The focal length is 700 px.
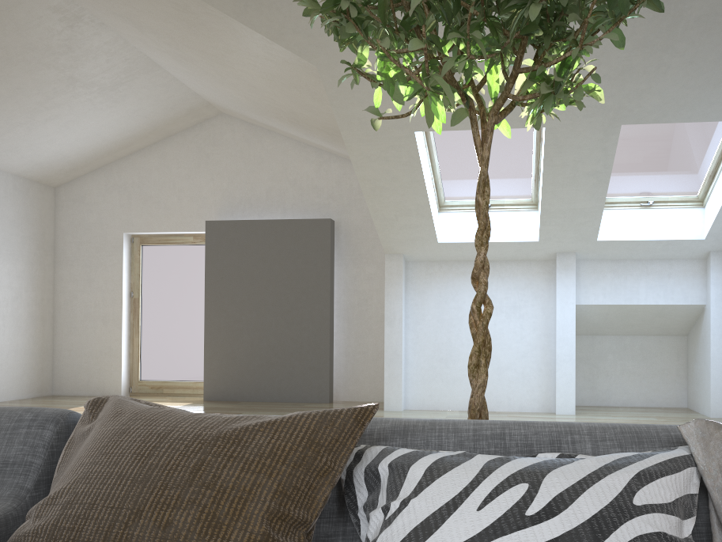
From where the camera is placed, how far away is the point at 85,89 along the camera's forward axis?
25.7 ft

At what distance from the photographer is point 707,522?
98cm

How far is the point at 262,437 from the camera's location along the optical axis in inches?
41.0

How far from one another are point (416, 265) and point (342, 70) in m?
3.03

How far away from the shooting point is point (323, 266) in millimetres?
8629

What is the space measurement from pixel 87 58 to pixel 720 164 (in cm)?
615

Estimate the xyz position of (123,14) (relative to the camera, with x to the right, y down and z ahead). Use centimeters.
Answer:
(-195, -211, 619)

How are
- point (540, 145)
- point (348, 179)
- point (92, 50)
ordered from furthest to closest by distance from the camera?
1. point (348, 179)
2. point (92, 50)
3. point (540, 145)

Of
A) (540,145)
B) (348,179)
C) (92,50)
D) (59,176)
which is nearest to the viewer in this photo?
(540,145)

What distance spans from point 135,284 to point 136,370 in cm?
115

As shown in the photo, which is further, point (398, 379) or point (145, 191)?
point (145, 191)

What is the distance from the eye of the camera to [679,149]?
6233 millimetres

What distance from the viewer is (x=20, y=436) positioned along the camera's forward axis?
4.28 feet

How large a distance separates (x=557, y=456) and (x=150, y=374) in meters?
9.14

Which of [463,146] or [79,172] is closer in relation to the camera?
[463,146]

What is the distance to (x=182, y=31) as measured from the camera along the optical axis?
5906 millimetres

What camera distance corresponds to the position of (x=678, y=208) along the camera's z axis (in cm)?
690

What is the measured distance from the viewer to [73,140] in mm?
8804

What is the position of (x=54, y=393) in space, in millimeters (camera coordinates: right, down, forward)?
(-4071, 1644, 9624)

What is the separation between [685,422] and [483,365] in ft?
19.2

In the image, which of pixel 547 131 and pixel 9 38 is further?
pixel 9 38

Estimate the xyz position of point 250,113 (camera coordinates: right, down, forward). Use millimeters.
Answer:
(-1292, -1844, 8585)

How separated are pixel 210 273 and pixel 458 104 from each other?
24.1 feet
